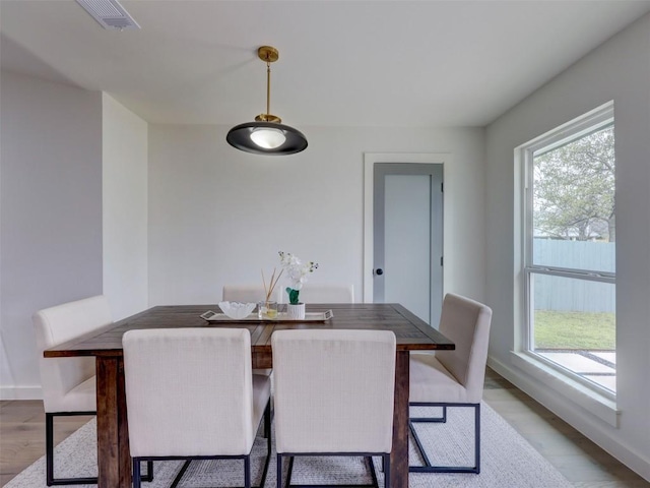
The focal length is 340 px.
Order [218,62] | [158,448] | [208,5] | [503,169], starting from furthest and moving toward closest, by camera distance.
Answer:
[503,169]
[218,62]
[208,5]
[158,448]

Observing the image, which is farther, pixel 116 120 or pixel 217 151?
pixel 217 151

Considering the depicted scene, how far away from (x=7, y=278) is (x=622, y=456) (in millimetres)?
4364

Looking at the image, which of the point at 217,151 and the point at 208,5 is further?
the point at 217,151

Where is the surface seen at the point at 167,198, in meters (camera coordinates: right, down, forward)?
(-1.61, -0.46, 3.44)

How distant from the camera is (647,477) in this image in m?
1.76

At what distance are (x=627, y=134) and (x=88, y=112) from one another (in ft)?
12.2

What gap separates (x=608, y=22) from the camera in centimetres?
188

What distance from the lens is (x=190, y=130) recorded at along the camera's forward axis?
3455 mm

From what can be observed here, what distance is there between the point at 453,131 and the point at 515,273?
1580mm

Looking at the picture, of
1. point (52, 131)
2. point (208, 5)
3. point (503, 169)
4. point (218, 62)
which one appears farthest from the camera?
point (503, 169)

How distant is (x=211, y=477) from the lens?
1788 mm

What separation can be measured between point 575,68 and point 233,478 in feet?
10.9

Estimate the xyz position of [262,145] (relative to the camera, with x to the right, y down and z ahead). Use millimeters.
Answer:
(-371, -583, 2000)

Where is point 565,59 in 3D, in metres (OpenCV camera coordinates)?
(1.60, -1.23, 2.24)

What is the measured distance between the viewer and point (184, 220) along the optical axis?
3.44 metres

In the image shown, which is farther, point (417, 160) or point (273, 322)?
point (417, 160)

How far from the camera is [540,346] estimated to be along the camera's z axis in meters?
2.85

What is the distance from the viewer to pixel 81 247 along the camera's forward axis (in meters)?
2.68

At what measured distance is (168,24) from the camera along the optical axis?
1890 mm

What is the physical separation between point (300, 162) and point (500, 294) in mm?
2380

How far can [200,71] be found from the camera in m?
2.40

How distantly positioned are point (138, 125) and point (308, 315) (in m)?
2.61
